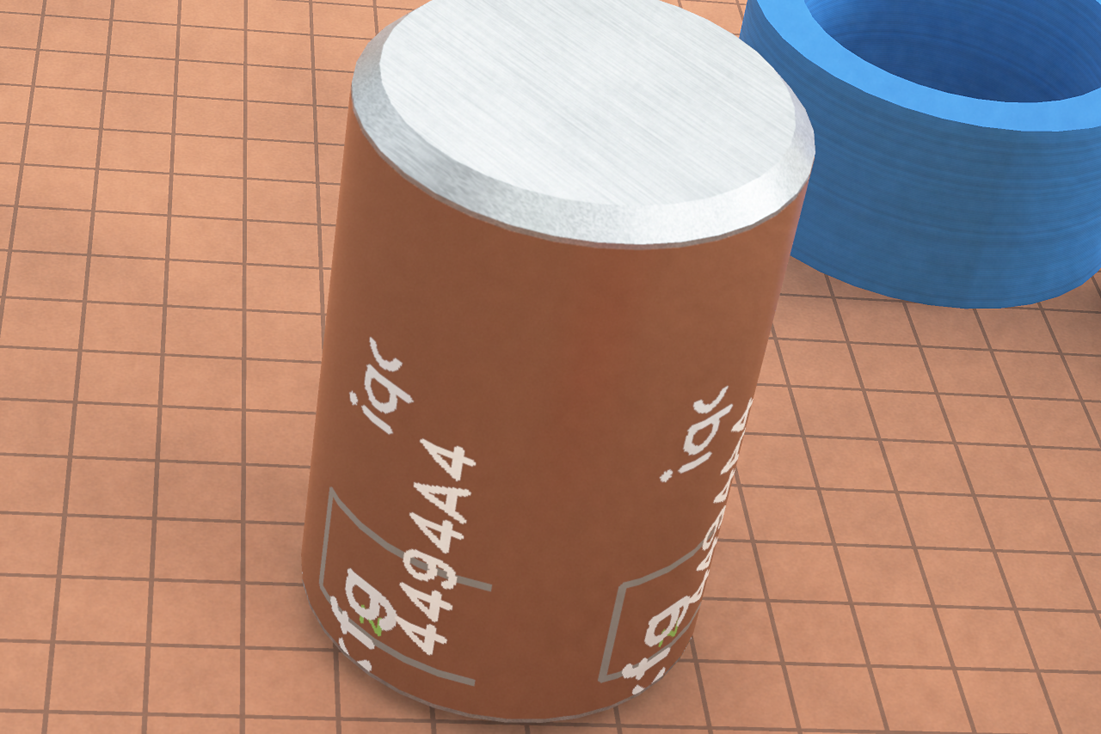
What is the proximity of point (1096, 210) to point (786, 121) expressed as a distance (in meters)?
0.18

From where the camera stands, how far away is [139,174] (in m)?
0.52

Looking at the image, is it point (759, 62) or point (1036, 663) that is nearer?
point (759, 62)

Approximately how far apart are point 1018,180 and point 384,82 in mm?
196

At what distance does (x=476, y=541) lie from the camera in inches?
14.71

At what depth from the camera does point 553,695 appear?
395 millimetres

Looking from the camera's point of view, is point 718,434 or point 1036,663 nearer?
point 718,434

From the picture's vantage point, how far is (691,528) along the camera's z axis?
1.269 feet

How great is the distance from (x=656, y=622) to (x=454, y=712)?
3.8 centimetres

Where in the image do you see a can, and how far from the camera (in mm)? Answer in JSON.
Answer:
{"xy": [543, 345], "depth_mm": 348}

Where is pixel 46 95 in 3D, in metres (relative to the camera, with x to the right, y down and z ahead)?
(-0.118, -0.063, 0.538)

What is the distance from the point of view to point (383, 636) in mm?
395

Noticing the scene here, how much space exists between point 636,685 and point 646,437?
6.2cm

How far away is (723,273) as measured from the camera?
1.143ft

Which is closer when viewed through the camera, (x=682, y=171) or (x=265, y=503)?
(x=682, y=171)

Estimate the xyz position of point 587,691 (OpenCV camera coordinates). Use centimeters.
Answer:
(0.6, 5.6, 39.8)

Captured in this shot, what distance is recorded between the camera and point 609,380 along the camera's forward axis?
1.156ft

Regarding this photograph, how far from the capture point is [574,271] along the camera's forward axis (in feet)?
1.11
